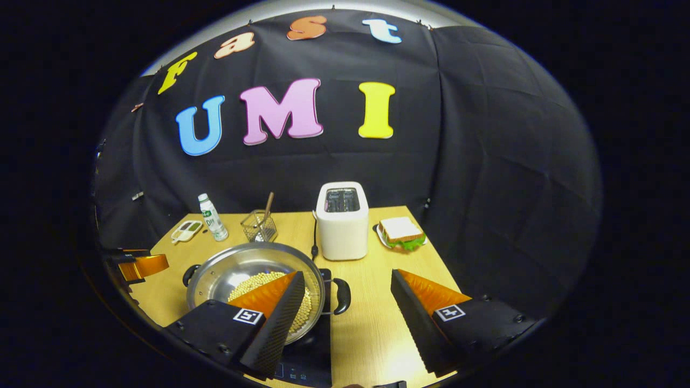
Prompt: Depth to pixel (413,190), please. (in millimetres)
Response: ~897 millimetres

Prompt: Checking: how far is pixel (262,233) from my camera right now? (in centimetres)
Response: ~49.4 centimetres

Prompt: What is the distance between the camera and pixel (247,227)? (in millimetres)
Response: ~462 millimetres

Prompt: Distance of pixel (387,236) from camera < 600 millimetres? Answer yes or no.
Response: yes

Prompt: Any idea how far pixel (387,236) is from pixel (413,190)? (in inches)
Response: ~20.6 inches

